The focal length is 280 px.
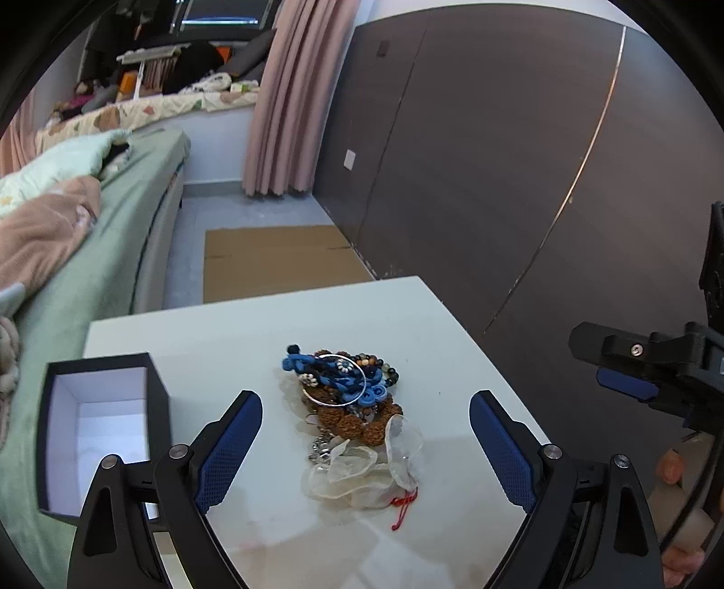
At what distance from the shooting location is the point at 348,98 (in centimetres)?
111.9

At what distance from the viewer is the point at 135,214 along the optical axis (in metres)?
0.400

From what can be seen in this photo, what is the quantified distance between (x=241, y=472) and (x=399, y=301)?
0.870ft

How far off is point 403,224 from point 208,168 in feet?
3.956

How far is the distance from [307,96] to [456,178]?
3.431ft

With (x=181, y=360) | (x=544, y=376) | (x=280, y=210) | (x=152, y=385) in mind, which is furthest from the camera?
(x=280, y=210)

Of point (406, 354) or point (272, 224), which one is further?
point (272, 224)

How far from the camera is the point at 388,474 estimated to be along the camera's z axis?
17.0 centimetres

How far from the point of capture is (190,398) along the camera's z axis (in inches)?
7.55

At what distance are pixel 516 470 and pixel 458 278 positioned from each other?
758mm

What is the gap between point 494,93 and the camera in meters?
0.512

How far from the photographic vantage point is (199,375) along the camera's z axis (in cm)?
20.9

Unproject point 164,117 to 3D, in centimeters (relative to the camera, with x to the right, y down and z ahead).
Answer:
(-105.7, -104.5, 89.5)

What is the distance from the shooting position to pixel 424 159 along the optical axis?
2.627ft

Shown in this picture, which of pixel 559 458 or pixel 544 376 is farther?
pixel 544 376

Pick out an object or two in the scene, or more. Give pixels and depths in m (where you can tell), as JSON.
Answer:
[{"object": "white counter", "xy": [254, 326], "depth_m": 0.266}, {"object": "open dark box", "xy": [97, 431]}, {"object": "thin silver bangle", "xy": [337, 381]}, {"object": "sheer pouch", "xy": [362, 467], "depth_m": 0.160}]

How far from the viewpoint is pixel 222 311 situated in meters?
0.267

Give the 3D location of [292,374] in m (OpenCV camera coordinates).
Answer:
(-0.064, 0.053, 0.240)
